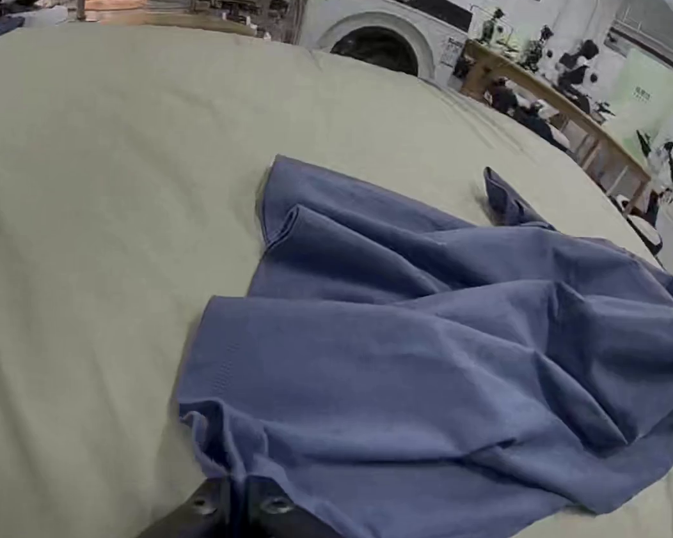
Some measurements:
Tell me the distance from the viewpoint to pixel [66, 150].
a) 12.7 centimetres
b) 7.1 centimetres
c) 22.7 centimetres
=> c
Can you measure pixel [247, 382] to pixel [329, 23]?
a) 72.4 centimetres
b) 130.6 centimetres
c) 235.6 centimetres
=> b
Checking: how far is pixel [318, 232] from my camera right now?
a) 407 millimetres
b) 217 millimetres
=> b
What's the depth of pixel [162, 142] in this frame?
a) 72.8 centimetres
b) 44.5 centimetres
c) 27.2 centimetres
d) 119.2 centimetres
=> c
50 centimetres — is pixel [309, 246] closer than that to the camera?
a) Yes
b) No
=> a
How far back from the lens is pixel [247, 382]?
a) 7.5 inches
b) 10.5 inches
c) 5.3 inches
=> c
